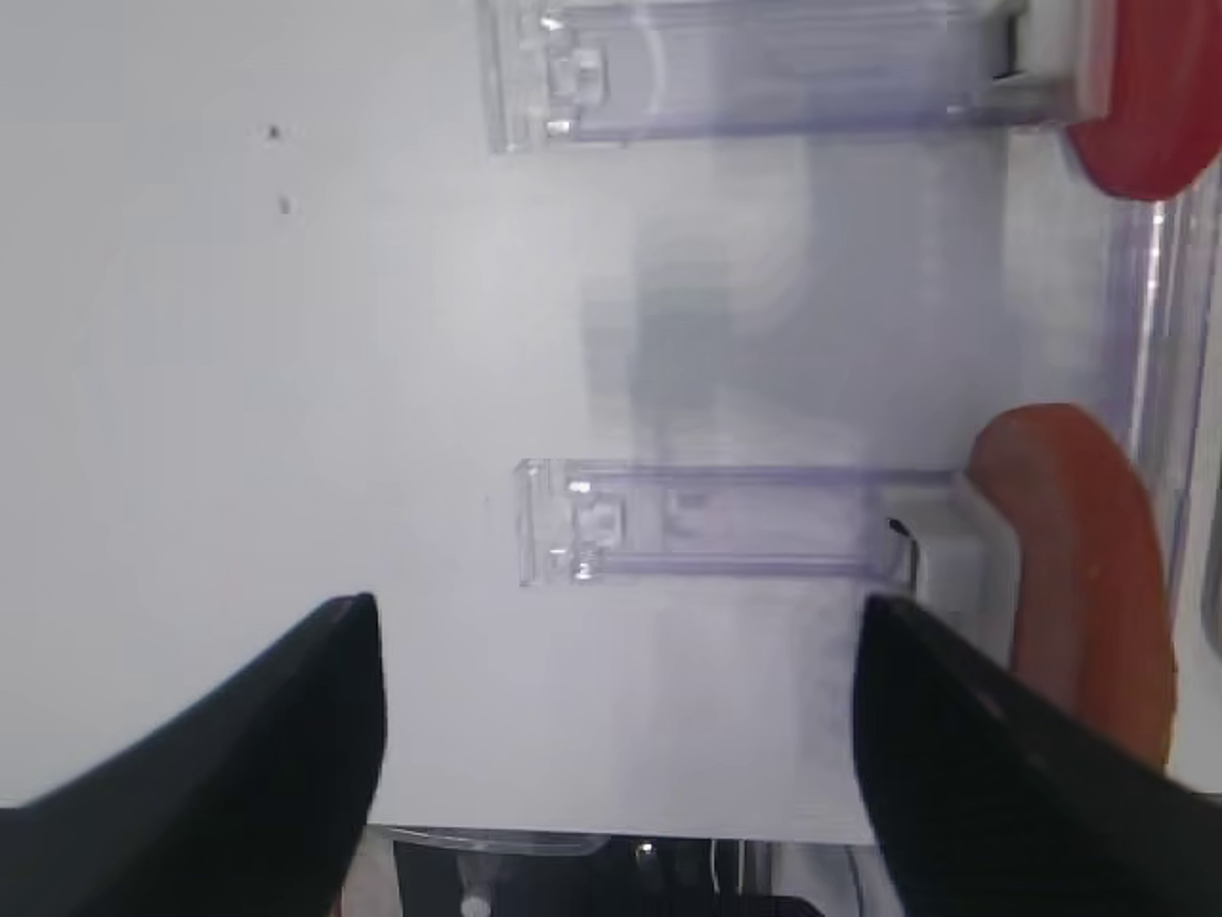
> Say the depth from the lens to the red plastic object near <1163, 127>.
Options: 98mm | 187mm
187mm
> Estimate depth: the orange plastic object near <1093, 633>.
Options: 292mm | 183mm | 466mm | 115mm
183mm
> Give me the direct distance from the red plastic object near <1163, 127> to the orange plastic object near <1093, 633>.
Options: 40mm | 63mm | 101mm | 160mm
101mm
